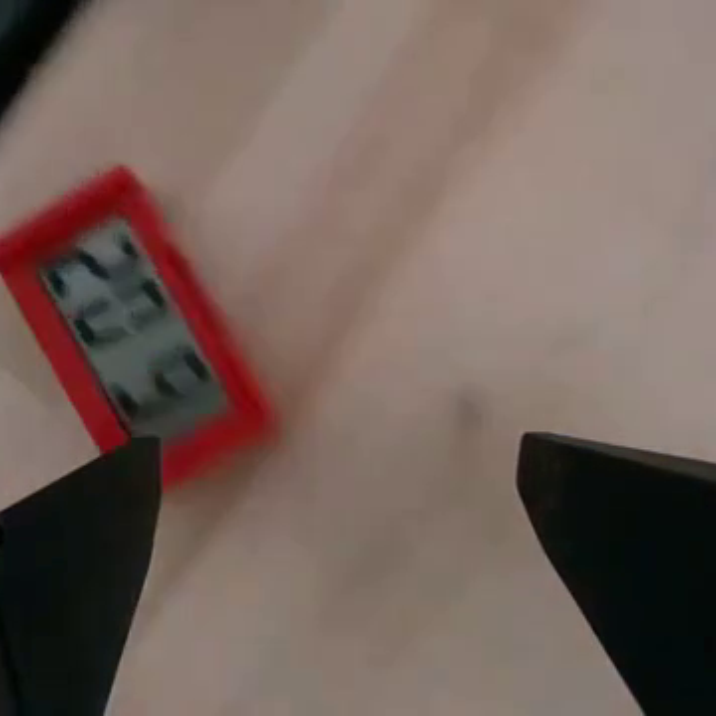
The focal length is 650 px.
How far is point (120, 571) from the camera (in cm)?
8.8
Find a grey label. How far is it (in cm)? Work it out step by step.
Location: (132, 358)
Edge pixels: (77, 238), (187, 432)
Span in pixels = sqrt((187 - 77)^2 + (432 - 238)^2) = 223 px
Real span: about 4.6 cm
Depth = focal length * real span / span in pixels = 650 * 4.6 / 223 = 13.4 cm
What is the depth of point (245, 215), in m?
0.145
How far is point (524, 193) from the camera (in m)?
0.141
